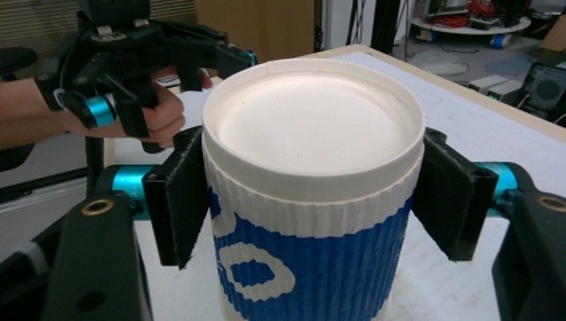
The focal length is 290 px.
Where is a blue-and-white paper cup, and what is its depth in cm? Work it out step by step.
Pixel: (313, 147)
Edges: (210, 189), (413, 189)
Size in pixels = 413 - 210 = 203 px
Physical size ≈ 5.5 cm
Distance = focal length × physical size / size in pixels = 290 × 5.5 / 203 = 7.9 cm
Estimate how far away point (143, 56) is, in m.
0.211
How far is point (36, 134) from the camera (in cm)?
28.6
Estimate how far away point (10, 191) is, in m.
1.219
